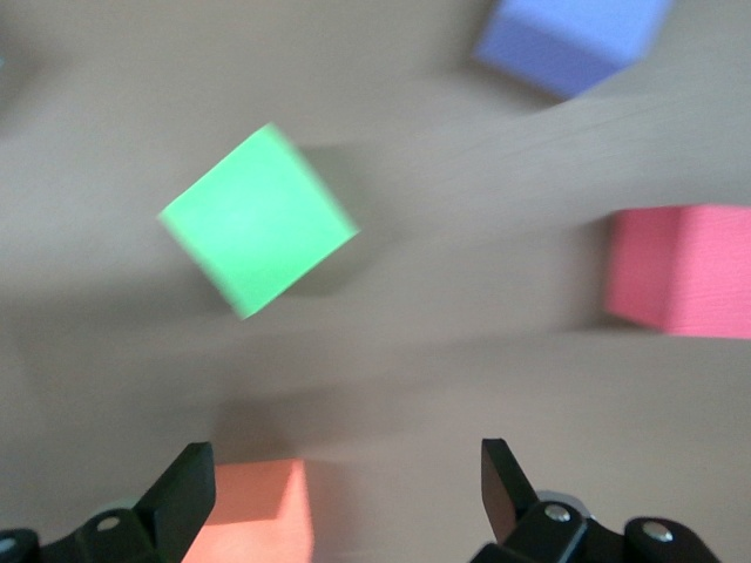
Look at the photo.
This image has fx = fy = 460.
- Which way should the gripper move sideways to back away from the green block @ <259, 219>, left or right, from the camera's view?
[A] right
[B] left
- [A] right
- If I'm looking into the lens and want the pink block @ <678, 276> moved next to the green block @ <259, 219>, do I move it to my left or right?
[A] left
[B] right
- [B] right
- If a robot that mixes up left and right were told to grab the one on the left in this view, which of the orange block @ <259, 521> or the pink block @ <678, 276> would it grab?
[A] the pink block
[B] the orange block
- [A] the pink block
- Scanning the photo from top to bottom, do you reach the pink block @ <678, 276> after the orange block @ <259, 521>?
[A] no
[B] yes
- [A] no
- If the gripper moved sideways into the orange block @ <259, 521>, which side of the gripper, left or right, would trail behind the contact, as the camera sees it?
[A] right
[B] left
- [A] right
